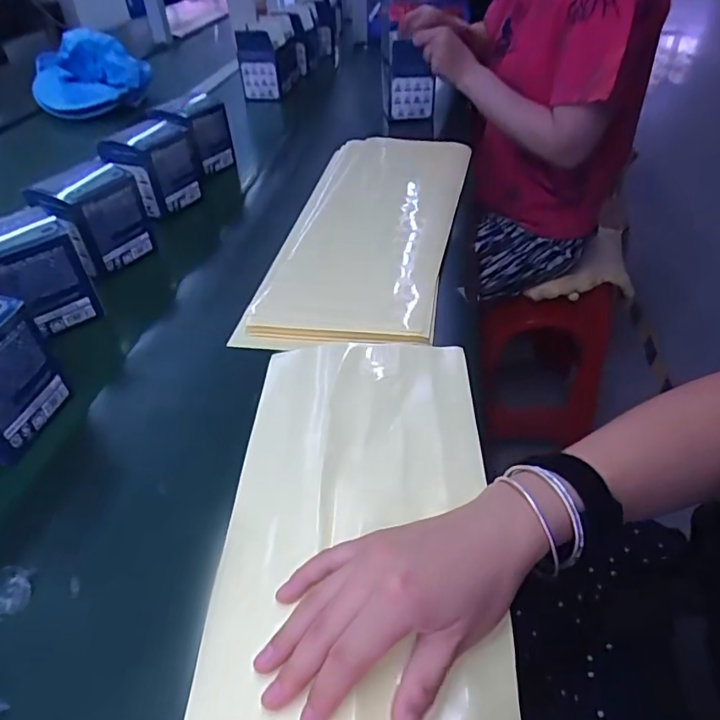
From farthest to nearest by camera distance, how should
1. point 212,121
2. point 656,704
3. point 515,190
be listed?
point 515,190 > point 212,121 > point 656,704

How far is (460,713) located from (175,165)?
0.662 meters

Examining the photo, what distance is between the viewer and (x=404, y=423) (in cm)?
40.3

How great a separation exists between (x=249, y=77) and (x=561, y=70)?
0.578 meters

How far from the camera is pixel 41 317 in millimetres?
478

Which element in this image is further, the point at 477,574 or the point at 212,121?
the point at 212,121

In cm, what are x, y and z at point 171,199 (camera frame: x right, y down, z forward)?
(-24.1, -20.6, 66.4)

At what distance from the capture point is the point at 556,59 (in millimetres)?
802

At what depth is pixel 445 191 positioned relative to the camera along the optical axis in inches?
33.31

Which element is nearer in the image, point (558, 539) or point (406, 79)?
point (558, 539)

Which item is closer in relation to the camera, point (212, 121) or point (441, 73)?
point (212, 121)

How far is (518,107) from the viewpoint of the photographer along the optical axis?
0.850 metres

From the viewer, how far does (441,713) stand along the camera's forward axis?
24.7 cm

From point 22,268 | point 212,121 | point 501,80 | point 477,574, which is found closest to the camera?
point 477,574

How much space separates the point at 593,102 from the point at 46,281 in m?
0.723

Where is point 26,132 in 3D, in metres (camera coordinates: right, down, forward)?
(-0.683, -0.466, 1.063)

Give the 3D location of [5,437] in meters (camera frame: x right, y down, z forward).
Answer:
(-0.253, 0.055, 0.370)

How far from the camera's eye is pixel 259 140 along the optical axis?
1109 mm

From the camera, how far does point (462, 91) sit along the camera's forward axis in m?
0.873

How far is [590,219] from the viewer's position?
39.16 inches

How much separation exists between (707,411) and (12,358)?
1.547 feet

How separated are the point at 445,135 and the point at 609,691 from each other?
874mm

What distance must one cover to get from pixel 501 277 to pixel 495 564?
2.525ft
